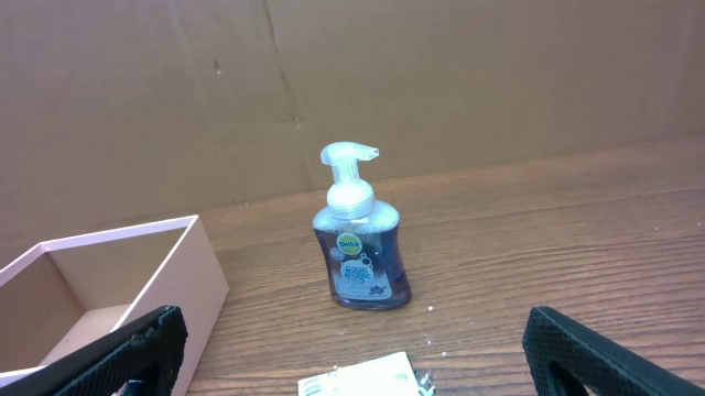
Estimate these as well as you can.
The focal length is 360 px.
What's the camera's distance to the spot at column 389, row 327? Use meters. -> I'd estimate 0.33 m.
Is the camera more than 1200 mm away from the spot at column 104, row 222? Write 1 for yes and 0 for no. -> 0
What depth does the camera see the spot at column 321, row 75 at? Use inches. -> 22 in.
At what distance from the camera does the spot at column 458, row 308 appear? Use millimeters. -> It's 337 mm away.
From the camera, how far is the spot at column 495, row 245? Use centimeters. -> Approximately 41 cm.
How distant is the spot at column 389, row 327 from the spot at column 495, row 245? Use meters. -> About 0.17 m, straight-line.
